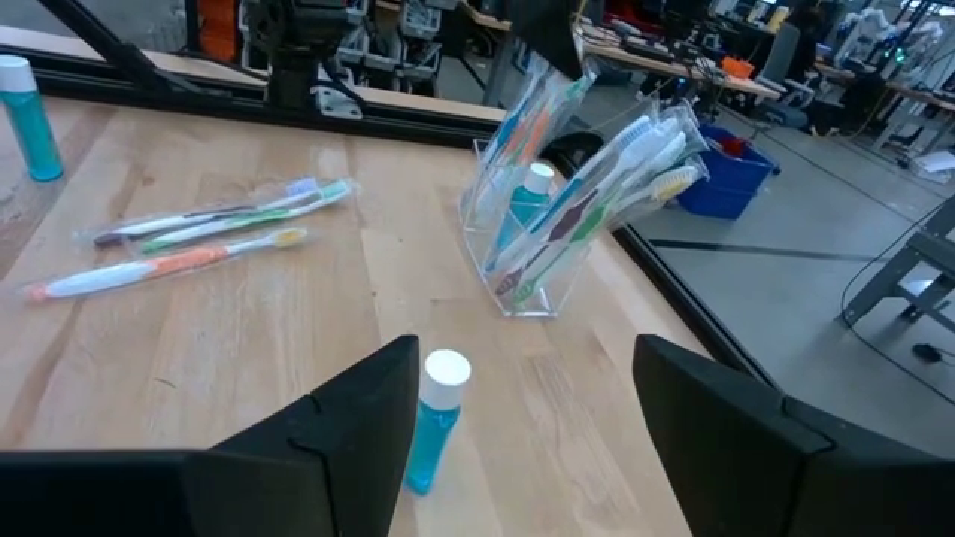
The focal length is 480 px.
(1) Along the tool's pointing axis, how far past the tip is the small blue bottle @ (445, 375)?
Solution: around 9.9 centimetres
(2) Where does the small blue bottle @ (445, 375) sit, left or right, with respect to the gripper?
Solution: left
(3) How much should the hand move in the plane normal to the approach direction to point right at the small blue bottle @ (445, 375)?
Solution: 2.7 centimetres left, 7.0 centimetres down
